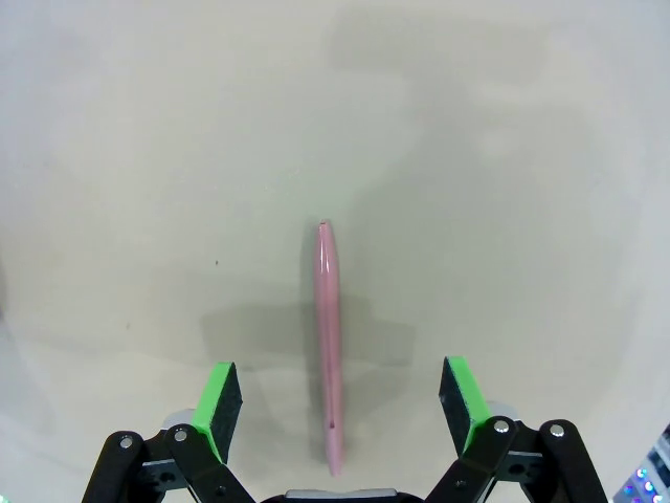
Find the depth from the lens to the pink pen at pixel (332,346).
I'd estimate 16 cm.
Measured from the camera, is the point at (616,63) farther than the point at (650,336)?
Nope.
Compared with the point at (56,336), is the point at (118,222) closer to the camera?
Yep.
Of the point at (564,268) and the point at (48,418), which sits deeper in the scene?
The farther one is the point at (48,418).
